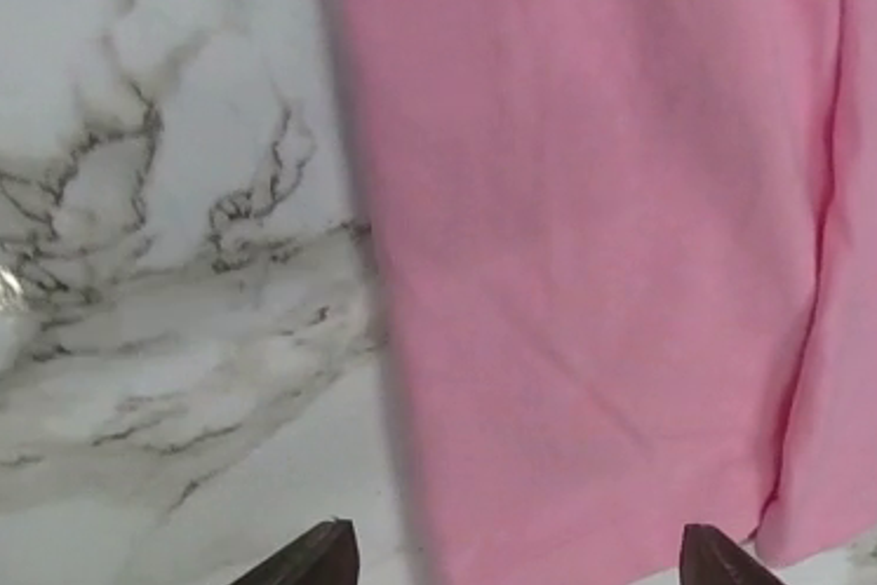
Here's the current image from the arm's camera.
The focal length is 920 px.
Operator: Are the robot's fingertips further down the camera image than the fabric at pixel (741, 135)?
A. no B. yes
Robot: B
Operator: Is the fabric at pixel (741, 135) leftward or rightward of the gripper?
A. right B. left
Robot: A
